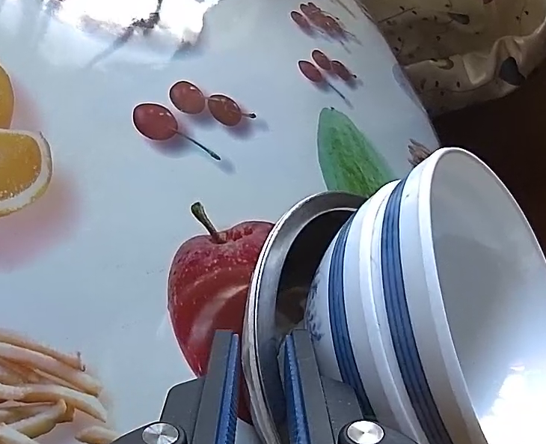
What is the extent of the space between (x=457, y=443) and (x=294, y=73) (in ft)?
0.755

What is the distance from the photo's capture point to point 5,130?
0.130 meters

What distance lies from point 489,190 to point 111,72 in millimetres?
152

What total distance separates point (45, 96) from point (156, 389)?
10.8 cm

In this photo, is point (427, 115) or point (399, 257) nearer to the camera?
point (399, 257)

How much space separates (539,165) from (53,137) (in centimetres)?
100.9

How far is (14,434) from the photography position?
0.318 feet

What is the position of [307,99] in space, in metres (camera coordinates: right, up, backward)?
(0.021, 0.072, -0.266)

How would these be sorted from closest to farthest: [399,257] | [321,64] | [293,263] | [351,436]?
1. [351,436]
2. [399,257]
3. [293,263]
4. [321,64]

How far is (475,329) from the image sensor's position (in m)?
0.152

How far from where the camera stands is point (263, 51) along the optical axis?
10.15 inches

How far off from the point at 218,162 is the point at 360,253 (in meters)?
0.100

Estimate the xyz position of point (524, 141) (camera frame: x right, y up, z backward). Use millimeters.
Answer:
(564, 182, -910)

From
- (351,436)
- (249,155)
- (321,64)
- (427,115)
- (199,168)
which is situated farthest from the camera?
(427,115)

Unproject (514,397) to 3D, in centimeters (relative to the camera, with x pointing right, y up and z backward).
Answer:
(9.1, -6.5, -14.7)

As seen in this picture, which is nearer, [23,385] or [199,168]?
[23,385]

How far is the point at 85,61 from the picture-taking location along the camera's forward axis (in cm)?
16.4

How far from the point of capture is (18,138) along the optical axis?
132 millimetres

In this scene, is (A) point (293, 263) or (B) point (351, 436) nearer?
(B) point (351, 436)

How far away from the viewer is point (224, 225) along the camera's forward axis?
0.180 metres

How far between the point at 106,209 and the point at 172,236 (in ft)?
0.086

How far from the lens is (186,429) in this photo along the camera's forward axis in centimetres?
8.0

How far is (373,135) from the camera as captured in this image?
0.307m
